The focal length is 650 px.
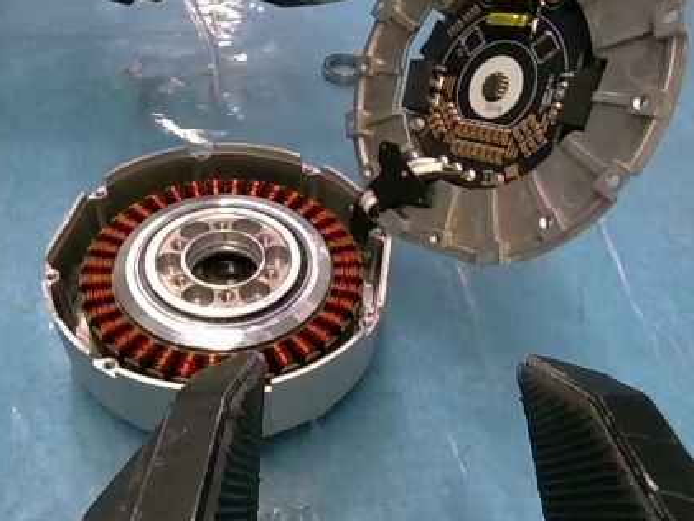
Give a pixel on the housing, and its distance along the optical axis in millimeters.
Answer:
[218, 274], 186 millimeters

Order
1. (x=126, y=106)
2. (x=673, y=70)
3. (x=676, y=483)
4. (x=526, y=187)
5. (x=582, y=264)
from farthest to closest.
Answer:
1. (x=126, y=106)
2. (x=582, y=264)
3. (x=526, y=187)
4. (x=673, y=70)
5. (x=676, y=483)

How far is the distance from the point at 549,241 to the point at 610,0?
5.3 cm

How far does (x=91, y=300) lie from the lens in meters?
0.165

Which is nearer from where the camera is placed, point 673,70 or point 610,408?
point 610,408

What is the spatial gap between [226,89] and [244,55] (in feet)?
0.099

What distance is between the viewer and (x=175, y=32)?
0.318m

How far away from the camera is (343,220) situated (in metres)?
0.201

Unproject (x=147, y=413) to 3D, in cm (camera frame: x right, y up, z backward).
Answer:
(-4.8, -3.7, -15.3)

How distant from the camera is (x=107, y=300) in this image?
0.168m

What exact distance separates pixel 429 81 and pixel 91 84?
167 millimetres

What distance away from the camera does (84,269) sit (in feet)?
0.570

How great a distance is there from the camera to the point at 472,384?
19.1 cm

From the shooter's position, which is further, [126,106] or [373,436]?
[126,106]

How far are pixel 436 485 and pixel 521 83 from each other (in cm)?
10.4

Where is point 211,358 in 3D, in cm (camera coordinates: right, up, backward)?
(-3.3, -2.4, -15.7)

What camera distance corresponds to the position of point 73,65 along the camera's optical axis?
0.954 feet

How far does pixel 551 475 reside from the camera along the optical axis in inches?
3.63
